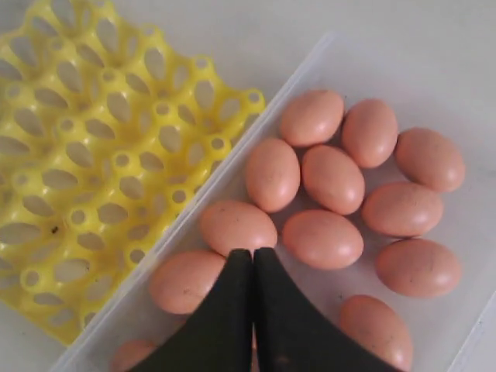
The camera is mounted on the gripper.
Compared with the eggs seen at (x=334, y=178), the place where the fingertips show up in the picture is lower.
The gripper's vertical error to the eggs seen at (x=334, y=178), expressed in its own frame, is 2.7 cm down.
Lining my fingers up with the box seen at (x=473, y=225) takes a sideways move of 19.1 cm to the right.
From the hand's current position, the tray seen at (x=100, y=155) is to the left.
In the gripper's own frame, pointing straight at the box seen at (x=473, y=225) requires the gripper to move down.
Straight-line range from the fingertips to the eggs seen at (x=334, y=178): 16.8 cm.
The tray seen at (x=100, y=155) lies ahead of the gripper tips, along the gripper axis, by 17.5 cm.
